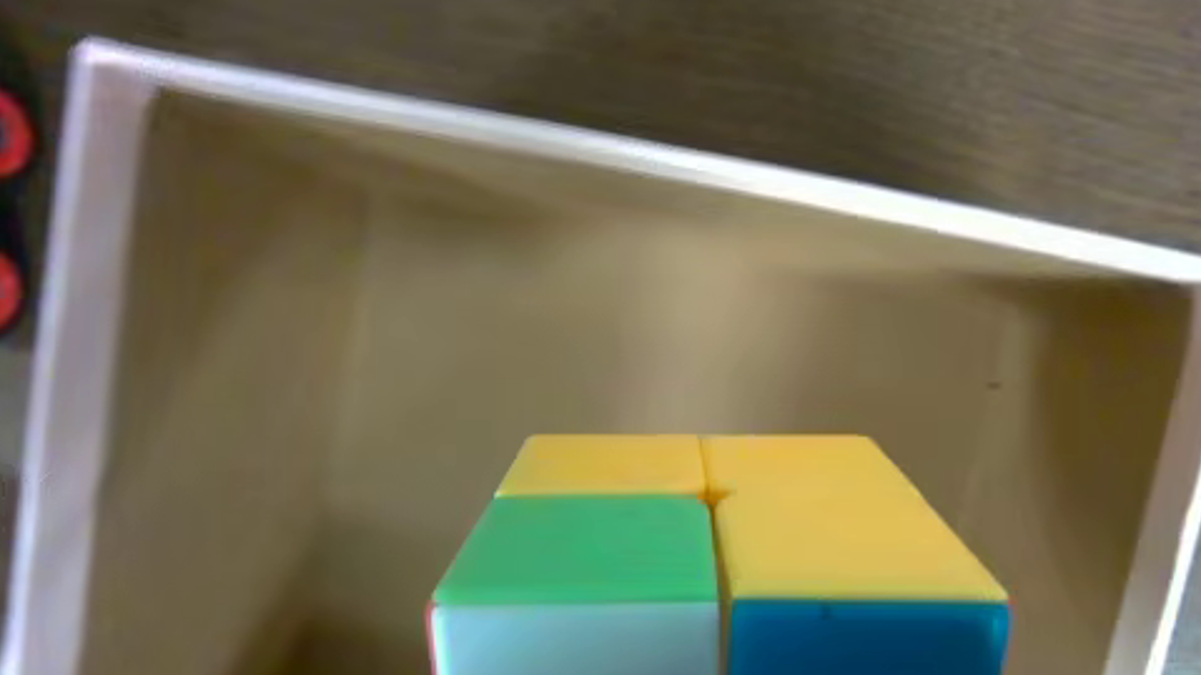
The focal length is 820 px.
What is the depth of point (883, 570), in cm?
7.2
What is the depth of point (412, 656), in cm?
23.9
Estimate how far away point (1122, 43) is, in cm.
21.8
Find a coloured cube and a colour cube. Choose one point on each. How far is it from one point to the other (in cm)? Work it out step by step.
Coloured cube: at (577, 595), depth ≈ 6.8 cm
Colour cube: at (678, 563), depth ≈ 7.4 cm
Gap in the image plane ≈ 0.8 cm
Depth gap = 7.4 - 6.8 = 0.6 cm
Distance = √(gap in the image plane² + depth gap²) = √(0.8² + 0.6²) = 1.0 cm
